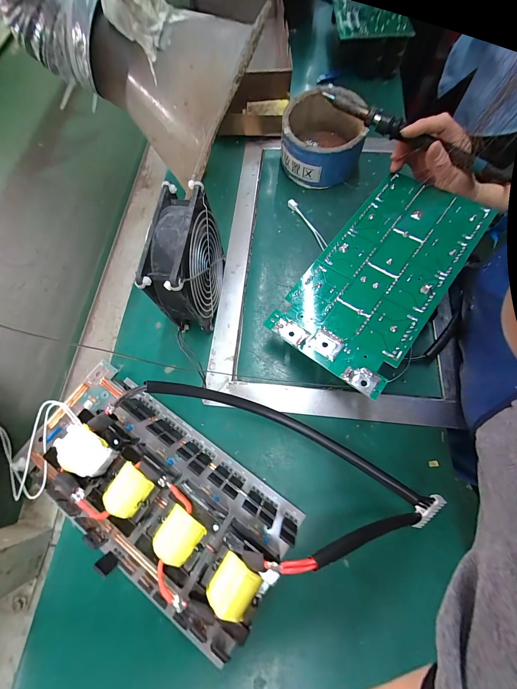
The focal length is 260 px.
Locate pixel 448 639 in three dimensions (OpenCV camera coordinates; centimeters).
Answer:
(9.2, 14.3, 12.8)

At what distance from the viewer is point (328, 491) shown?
273 mm

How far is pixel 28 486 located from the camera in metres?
0.276

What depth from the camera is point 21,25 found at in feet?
0.788

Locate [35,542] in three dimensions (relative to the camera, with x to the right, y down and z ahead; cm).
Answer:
(-20.9, 18.5, 24.7)

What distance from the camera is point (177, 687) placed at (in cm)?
23.1

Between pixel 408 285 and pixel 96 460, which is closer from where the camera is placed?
pixel 96 460

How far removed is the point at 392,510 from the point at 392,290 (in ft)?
0.749

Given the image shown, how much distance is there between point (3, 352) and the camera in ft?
1.167

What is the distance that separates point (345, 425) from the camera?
0.959 ft

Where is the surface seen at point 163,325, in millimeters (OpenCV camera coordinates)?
(-122, -24, 340)

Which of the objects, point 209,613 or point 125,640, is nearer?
point 209,613

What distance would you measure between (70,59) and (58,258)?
0.771ft

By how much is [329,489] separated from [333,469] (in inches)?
0.78

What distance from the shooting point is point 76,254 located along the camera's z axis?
406 mm

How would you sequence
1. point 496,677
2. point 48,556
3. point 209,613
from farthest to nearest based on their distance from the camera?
point 48,556, point 209,613, point 496,677

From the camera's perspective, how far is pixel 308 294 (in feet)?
0.999

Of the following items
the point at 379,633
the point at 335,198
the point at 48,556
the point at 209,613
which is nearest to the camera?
the point at 209,613

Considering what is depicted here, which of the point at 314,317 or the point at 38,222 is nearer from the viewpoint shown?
the point at 314,317

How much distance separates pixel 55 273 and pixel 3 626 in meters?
0.395

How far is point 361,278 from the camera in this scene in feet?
0.998

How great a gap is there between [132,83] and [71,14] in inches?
2.32

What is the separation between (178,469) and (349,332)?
9.15 inches
